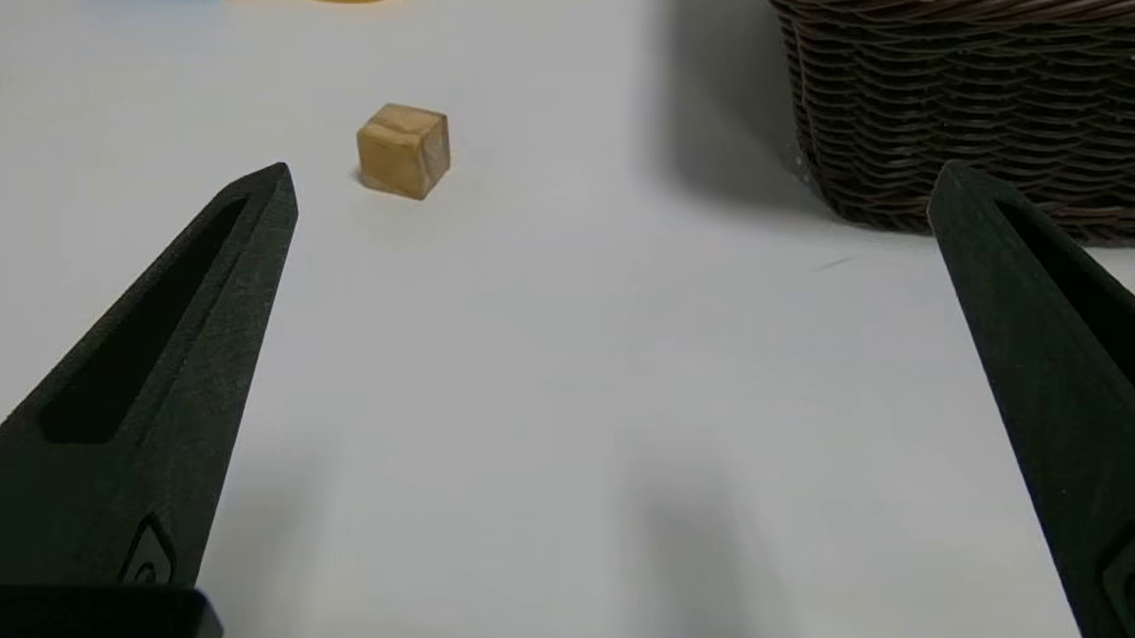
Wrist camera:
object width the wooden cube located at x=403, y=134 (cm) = 3.6
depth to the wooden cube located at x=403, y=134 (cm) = 30.9
